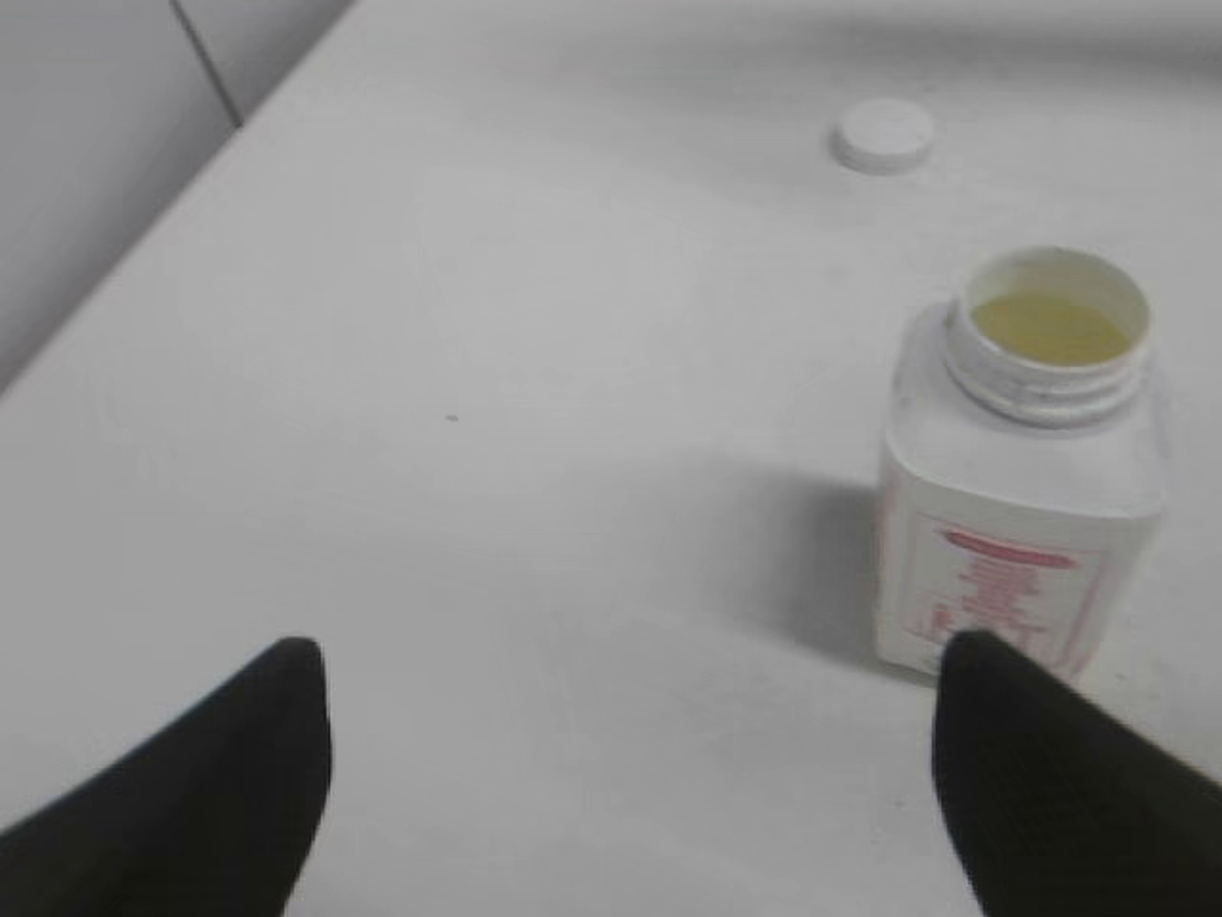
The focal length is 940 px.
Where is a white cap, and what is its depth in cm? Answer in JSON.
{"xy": [884, 134], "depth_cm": 41.9}
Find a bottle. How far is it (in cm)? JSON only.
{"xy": [1024, 444], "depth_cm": 19.5}
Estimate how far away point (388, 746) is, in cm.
27.4
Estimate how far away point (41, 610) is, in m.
0.314
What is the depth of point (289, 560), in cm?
31.7
